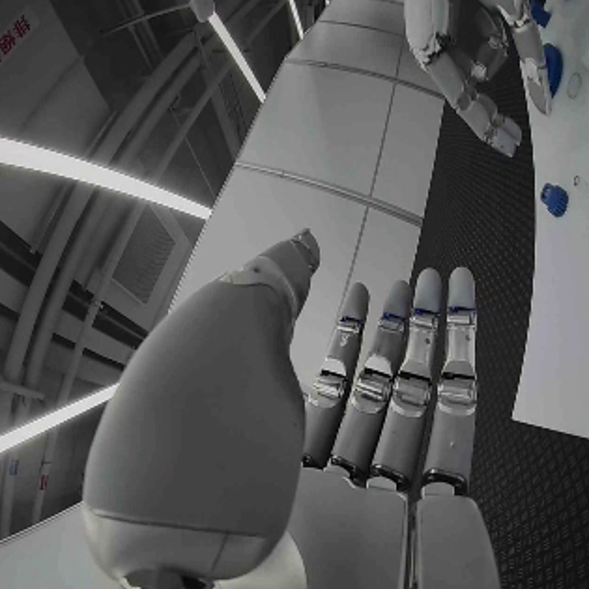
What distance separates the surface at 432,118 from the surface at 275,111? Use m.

Roughly 0.997 metres.

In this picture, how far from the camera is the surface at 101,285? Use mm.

Roughly 1755 millimetres.

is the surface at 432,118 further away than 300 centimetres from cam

No.

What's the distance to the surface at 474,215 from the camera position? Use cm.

Roughly 30.5 centimetres.

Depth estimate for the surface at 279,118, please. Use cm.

Roughly 150.4 centimetres.

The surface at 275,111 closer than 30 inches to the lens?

No.

